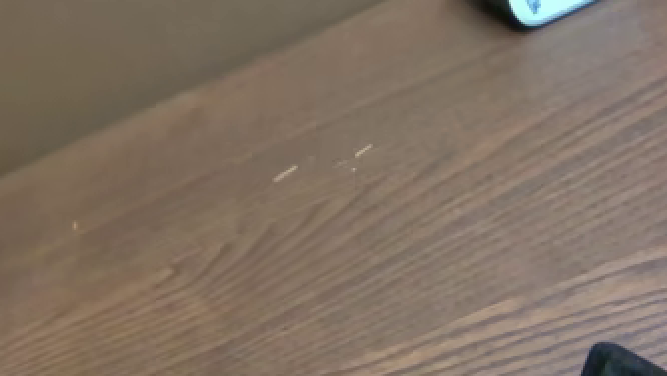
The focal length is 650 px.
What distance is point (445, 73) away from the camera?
47.5 cm

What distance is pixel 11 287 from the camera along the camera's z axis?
0.450 metres

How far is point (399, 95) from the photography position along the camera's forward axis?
1.550 ft

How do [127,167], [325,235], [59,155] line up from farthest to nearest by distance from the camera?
[59,155] > [127,167] > [325,235]

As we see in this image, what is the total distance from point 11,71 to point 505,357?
0.519m

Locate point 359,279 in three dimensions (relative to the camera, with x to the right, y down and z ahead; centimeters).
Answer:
(1.2, 4.7, 34.6)

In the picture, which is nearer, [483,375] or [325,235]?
[483,375]

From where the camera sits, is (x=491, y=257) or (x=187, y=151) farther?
(x=187, y=151)

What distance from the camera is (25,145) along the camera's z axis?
0.631 meters

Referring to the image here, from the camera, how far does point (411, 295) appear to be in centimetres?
32.7

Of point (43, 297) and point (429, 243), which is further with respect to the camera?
point (43, 297)

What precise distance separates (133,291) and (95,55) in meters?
0.294

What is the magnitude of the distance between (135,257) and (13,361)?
100 millimetres

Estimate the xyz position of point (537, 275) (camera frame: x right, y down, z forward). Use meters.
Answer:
(0.089, 0.038, 0.313)

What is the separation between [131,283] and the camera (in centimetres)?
40.7

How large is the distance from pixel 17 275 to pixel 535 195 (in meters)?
0.360

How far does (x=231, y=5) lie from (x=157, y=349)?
1.172 feet

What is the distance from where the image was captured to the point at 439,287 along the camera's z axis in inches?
12.78

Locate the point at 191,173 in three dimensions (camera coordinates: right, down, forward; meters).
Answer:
(-0.109, -0.011, 0.486)

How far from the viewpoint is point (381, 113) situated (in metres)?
0.462

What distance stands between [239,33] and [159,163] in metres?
0.168

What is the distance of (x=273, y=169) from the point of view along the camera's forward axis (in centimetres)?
45.3

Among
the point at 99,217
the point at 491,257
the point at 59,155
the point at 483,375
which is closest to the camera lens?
the point at 483,375
